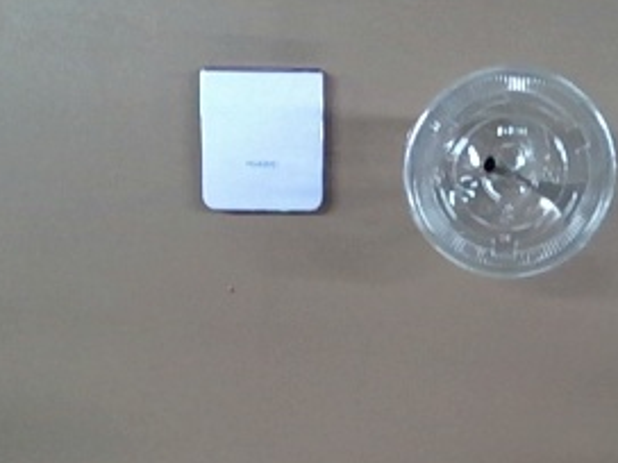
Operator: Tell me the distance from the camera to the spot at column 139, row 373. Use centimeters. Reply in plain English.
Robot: The distance between the lens and the spot at column 139, row 373 is 59.0 cm.
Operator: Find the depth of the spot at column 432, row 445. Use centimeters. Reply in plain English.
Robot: The z-distance from the camera to the spot at column 432, row 445 is 57.1 cm.
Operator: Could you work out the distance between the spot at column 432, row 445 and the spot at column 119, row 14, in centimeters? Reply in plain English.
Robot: A string stretched from the spot at column 432, row 445 to the spot at column 119, row 14 would measure 33.9 cm.
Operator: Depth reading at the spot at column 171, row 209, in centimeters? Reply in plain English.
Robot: In this image, the depth of the spot at column 171, row 209 is roughly 57.6 cm.
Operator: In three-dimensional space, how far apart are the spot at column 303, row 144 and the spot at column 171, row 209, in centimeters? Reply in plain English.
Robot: Measured point to point, the spot at column 303, row 144 and the spot at column 171, row 209 are 9.7 cm apart.
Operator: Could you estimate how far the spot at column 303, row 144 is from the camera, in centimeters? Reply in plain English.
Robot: The spot at column 303, row 144 is at a depth of 55.0 cm.
